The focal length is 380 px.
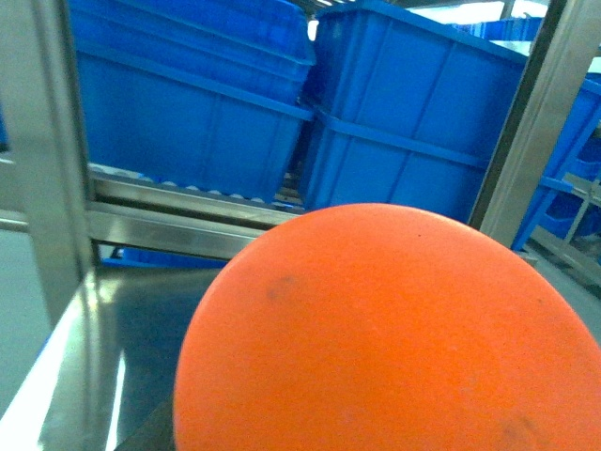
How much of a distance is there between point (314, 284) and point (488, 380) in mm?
33

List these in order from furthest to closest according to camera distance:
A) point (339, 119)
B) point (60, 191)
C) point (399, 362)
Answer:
point (339, 119), point (60, 191), point (399, 362)

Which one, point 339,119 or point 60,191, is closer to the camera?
point 60,191

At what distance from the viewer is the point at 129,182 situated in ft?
1.690

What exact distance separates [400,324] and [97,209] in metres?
0.502

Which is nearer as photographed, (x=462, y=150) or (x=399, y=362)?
(x=399, y=362)

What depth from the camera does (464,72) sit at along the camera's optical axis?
560 mm

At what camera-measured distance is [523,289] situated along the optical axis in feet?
0.242

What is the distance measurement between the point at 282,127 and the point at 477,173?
335 mm

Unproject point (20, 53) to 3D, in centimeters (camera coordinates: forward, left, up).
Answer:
(36.9, 28.0, 17.8)

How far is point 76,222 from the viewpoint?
0.466 meters

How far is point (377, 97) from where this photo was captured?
1.831ft

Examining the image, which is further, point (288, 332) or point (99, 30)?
point (99, 30)

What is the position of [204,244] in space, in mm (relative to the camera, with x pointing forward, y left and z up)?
(524, 143, -14)

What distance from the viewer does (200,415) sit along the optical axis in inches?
2.51

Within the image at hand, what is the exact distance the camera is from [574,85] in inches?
19.80

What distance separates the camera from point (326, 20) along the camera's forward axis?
65.0cm

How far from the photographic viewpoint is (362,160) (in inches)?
23.53

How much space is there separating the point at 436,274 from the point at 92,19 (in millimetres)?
594

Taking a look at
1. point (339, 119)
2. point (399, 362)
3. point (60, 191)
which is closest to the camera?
point (399, 362)

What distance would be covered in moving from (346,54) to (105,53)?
0.328 m

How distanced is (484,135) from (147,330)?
567 mm

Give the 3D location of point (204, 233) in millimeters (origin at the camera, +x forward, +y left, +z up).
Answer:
(515, 140, 2)
